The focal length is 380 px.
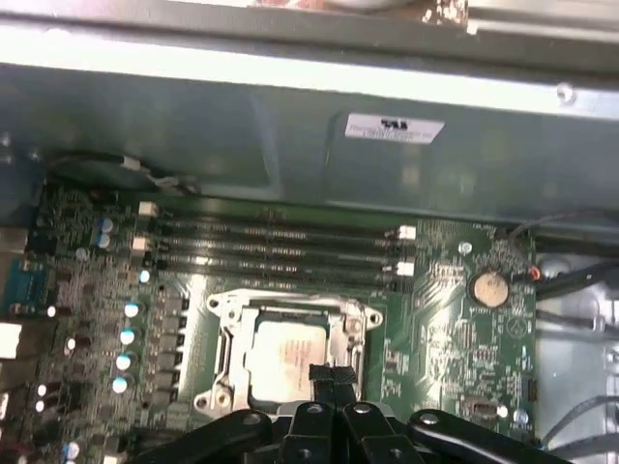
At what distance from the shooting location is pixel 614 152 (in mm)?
127

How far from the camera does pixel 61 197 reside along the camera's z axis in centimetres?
23.5

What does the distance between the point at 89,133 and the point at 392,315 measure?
0.181 metres

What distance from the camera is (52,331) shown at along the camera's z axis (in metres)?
0.220

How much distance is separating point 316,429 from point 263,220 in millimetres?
151

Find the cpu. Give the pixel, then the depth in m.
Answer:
(288, 350), 0.215 m

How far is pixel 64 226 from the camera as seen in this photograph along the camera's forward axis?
232mm

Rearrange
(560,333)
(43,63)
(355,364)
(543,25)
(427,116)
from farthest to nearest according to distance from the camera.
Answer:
(560,333) → (355,364) → (543,25) → (427,116) → (43,63)

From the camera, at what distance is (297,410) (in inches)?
4.36

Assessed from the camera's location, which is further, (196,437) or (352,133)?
(352,133)

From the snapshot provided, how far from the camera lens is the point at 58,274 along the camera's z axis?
0.746 ft

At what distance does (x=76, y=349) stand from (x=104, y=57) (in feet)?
0.632

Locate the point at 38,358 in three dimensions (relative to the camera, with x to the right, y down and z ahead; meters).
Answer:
(-0.156, 0.070, 0.218)

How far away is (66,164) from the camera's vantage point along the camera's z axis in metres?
0.189

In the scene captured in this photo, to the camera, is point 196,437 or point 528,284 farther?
point 528,284

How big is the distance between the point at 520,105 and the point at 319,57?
0.047 meters

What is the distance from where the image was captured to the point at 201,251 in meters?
0.230

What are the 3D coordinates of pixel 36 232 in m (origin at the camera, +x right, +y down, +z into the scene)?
(-0.154, -0.002, 0.213)

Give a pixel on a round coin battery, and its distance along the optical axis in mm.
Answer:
(490, 288), 224 mm
